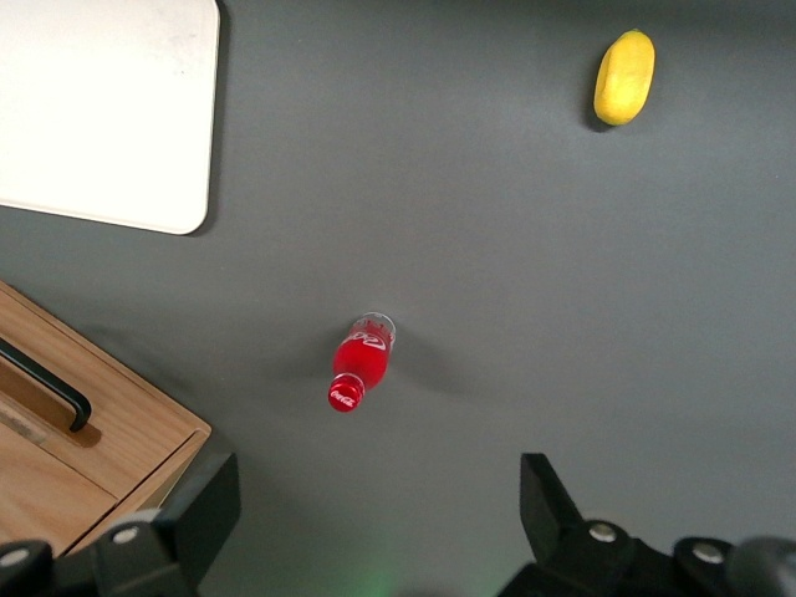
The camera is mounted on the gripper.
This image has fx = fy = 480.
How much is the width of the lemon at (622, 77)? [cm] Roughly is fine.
~5 cm
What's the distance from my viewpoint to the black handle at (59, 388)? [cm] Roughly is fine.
~47 cm
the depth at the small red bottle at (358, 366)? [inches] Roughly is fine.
~17 in
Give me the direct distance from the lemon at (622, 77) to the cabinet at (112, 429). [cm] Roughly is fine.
~64 cm
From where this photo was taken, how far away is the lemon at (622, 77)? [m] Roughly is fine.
~0.46 m
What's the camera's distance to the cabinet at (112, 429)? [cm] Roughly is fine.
~51 cm
